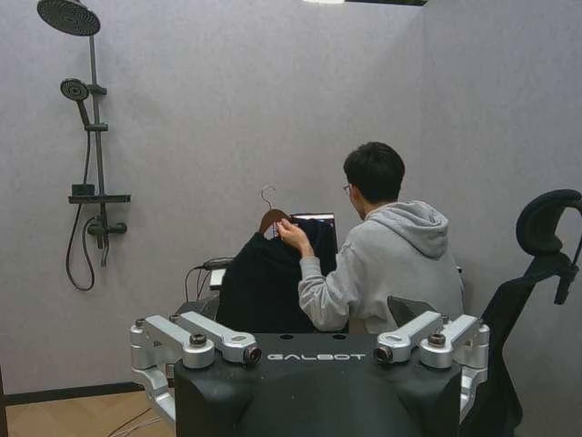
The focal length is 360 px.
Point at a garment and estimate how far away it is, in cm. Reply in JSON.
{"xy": [396, 255], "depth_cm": 98.2}
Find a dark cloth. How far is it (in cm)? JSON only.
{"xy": [259, 295], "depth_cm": 119.0}
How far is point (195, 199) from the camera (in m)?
1.935
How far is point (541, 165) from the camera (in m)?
1.297
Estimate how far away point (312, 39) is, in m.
1.943
